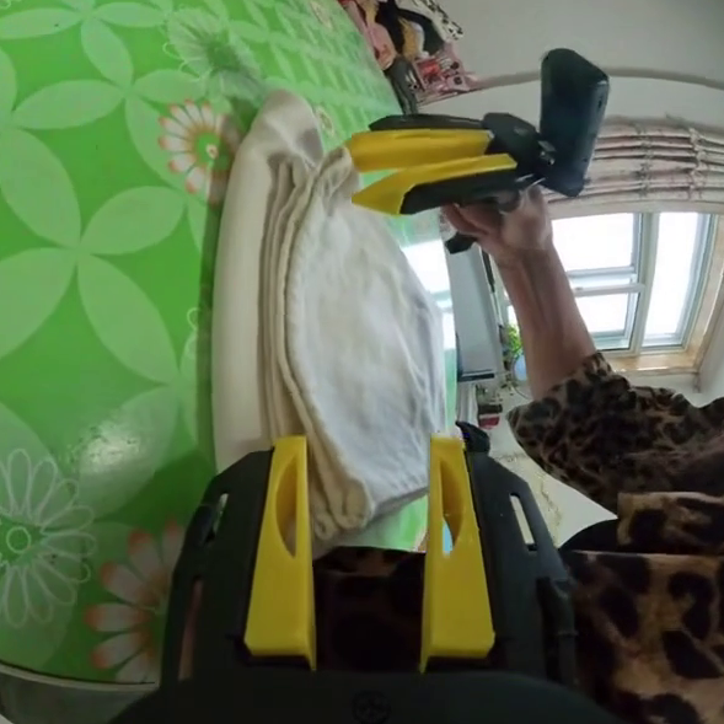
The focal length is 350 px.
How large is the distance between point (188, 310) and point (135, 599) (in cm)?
13.6

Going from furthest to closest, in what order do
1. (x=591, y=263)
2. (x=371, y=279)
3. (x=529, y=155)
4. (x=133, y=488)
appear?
1. (x=591, y=263)
2. (x=371, y=279)
3. (x=529, y=155)
4. (x=133, y=488)

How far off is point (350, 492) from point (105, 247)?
16.6 centimetres

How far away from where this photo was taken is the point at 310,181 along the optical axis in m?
0.218

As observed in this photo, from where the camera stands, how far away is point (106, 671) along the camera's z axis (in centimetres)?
7.3

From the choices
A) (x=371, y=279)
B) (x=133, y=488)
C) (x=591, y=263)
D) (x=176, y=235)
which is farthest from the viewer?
(x=591, y=263)

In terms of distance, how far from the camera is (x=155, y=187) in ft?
0.495

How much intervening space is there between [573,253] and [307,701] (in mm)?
3170

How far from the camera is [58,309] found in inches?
4.01

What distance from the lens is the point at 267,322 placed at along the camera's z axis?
7.50 inches

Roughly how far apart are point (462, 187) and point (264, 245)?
0.127 metres

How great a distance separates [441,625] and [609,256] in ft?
10.647

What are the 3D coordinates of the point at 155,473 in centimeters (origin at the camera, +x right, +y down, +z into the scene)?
(-9.0, 4.4, 12.7)

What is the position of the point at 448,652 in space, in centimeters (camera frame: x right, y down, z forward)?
(1.8, 5.5, 4.9)

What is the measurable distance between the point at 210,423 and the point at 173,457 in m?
0.028

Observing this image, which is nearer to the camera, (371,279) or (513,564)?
(513,564)

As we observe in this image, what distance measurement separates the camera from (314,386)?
19.4 cm

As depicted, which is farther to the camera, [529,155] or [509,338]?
[509,338]

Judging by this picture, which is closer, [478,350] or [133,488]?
[133,488]

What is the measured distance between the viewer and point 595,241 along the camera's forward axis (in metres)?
2.357

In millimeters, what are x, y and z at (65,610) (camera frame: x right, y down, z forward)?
(-109, 81, 72)

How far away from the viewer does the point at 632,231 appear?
2.165 m

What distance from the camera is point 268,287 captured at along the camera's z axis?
0.638 feet
